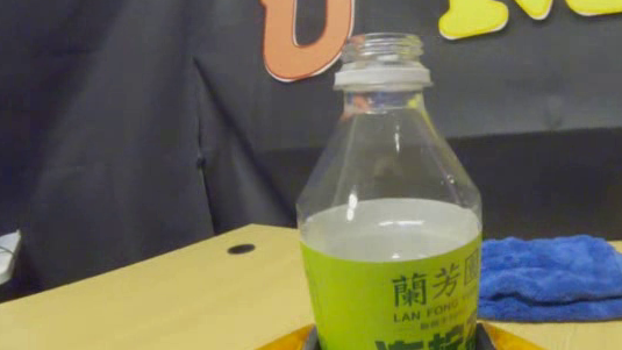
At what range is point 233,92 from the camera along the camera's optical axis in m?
1.027

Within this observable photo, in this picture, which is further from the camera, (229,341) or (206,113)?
(206,113)

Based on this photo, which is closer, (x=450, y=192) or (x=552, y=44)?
(x=450, y=192)

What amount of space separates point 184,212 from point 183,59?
565 millimetres

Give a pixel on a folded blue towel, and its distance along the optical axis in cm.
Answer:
(559, 277), 29.1 cm

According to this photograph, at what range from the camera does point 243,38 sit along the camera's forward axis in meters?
0.975

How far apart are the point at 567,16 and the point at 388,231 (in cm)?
48.7

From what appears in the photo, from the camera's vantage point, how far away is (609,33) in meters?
0.328

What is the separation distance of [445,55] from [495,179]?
0.772 ft

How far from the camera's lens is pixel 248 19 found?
95.8 centimetres

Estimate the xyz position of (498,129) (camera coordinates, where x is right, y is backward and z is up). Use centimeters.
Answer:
(26.2, -47.6, 7.4)

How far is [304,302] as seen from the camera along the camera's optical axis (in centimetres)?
44.3

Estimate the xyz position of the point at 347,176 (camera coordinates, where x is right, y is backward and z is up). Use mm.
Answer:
(11, -111, 0)

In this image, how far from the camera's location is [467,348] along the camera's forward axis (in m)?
0.110

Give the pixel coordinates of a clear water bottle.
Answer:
(391, 295)

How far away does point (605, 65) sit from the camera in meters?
0.344

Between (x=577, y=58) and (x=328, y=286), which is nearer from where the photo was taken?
(x=328, y=286)

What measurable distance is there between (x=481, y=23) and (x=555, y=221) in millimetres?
354

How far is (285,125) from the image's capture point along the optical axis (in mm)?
857
